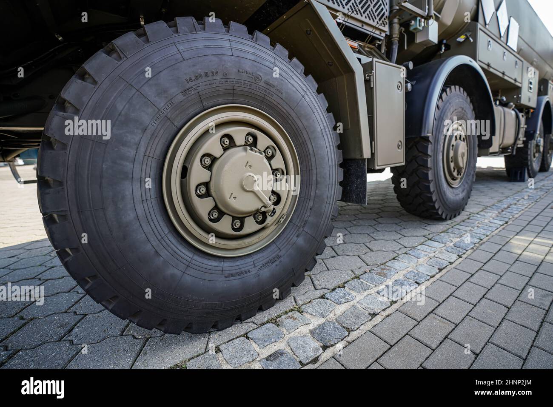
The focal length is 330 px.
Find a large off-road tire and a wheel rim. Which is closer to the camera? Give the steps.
Large off-road tire: pixel (135, 159), depth ~ 119.8 cm
Wheel rim: pixel (230, 180), depth ~ 136.4 cm
Depths: 119.8 < 136.4
Answer: large off-road tire
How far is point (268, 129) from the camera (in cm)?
149.5
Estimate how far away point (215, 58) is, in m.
1.347
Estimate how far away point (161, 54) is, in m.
1.251
